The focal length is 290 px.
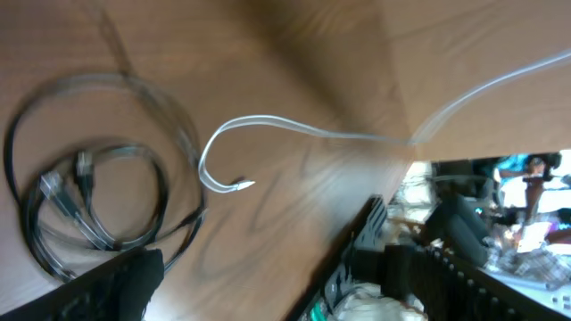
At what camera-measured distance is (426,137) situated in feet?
3.030

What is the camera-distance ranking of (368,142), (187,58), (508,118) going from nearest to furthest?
(187,58)
(368,142)
(508,118)

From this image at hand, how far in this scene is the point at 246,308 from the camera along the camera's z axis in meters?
0.389

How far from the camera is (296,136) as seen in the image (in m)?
0.500

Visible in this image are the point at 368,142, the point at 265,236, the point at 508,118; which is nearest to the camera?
the point at 265,236

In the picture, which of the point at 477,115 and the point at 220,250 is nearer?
the point at 220,250

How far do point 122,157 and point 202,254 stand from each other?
0.474 feet

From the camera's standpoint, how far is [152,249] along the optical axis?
303 mm

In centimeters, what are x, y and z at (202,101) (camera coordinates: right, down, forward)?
(-10.8, -7.5, 36.5)

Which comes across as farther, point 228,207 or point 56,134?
point 228,207

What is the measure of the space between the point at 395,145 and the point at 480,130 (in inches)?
9.71

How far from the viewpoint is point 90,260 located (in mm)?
261

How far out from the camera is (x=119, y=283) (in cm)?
8.0

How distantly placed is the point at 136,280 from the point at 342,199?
1.741ft

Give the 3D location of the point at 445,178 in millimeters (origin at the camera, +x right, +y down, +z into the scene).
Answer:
(1904, 214, 3477)

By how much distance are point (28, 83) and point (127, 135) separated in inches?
3.34

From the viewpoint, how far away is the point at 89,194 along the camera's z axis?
0.265 meters

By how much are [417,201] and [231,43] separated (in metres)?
3.169

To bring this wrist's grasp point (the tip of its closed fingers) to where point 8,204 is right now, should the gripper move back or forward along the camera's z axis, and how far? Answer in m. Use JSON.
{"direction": "forward", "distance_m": 0.129}

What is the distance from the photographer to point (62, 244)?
0.248m

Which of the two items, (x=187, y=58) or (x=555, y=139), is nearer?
(x=187, y=58)

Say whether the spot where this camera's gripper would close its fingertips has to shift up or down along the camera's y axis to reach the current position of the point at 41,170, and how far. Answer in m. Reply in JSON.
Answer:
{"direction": "up", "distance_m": 0.025}

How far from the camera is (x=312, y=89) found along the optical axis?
54.9cm

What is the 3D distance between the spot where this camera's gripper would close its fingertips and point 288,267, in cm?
38.6

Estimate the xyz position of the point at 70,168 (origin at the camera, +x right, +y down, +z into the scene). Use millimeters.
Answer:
(-194, 7, 256)

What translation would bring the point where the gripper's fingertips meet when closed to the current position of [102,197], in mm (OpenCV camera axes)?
(-175, 1, 178)

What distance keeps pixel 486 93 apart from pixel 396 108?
0.232 meters
